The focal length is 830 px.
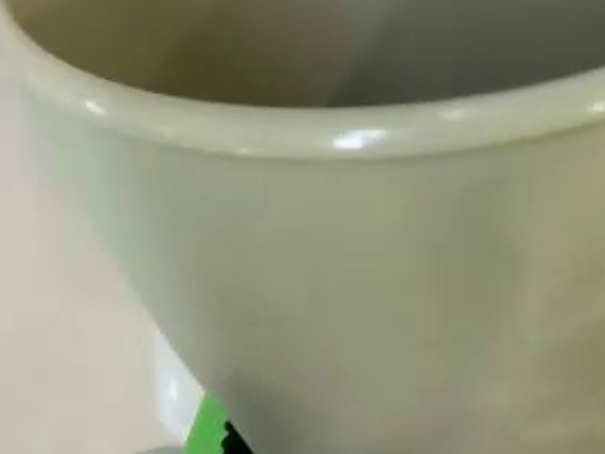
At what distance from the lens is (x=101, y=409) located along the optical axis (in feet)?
1.158

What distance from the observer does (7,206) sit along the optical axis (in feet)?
1.178

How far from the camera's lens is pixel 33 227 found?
1.166ft

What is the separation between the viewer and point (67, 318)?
0.354 m

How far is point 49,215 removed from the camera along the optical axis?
0.352m
